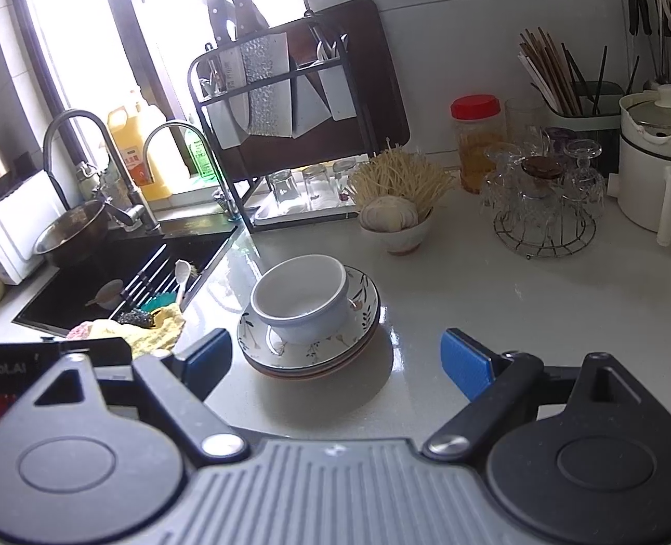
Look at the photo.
camera-to-bowl seen at (299, 296) distance: 20.2 inches
depth of the point at (372, 536): 1.6 inches
closer one (the point at (458, 238), the point at (603, 389)): the point at (603, 389)
farther from camera (the point at (207, 212) vs the point at (117, 278)): the point at (117, 278)
